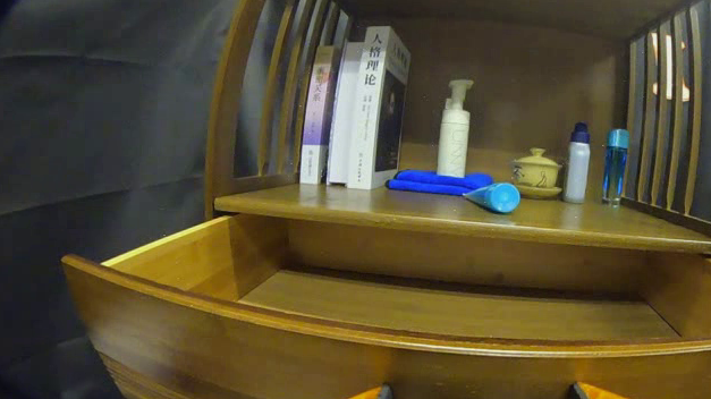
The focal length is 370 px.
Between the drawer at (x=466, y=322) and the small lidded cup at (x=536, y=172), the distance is 28.5cm.
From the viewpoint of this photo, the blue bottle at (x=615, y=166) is 46.7cm away.
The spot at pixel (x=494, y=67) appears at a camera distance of 59.5cm.
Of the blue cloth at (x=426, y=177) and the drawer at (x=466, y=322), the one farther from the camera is the blue cloth.
